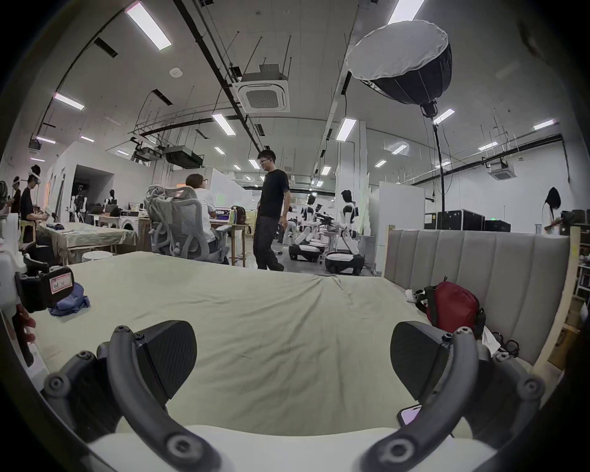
which of point (407, 163) and point (348, 192) does the camera see from farther away -> Point (407, 163)
Can you measure point (407, 163) to point (167, 227)? Roughly is fine. Spell it out. -> Eight hundred fifty-eight centimetres
Given point (195, 183) and point (192, 134), return the one closer to the camera. -> Point (195, 183)
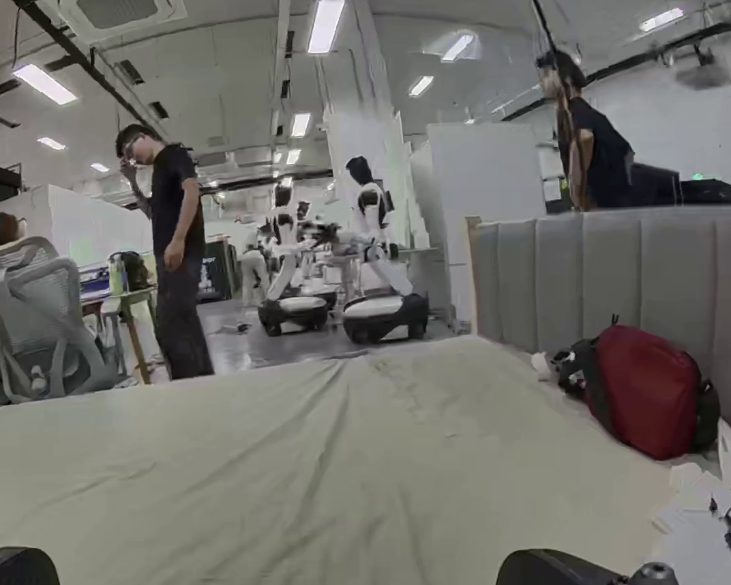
which of point (590, 422) and point (67, 366) does the camera see from farther away -> Point (67, 366)
Can you measure point (51, 452) to point (363, 424)? Roughly is fine. Spell it out. -> Sixty-eight centimetres
Given point (54, 554) and point (41, 425), return the one closer to the camera. -> Point (54, 554)
